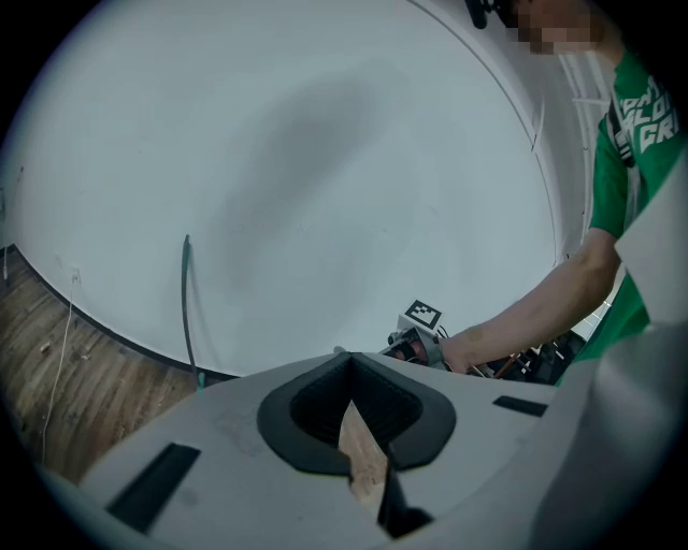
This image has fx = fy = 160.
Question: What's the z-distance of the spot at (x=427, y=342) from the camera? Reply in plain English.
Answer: From the lens, the spot at (x=427, y=342) is about 20.7 centimetres away.

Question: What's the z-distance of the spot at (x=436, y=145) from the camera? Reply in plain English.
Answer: From the lens, the spot at (x=436, y=145) is about 46.5 centimetres away.

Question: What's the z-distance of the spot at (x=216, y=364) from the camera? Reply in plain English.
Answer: From the lens, the spot at (x=216, y=364) is about 61.7 centimetres away.

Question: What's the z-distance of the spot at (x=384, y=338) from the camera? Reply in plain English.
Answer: From the lens, the spot at (x=384, y=338) is about 82.4 centimetres away.

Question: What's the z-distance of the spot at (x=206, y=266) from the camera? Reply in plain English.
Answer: From the lens, the spot at (x=206, y=266) is about 44.2 centimetres away.

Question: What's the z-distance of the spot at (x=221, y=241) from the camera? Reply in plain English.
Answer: From the lens, the spot at (x=221, y=241) is about 42.8 centimetres away.

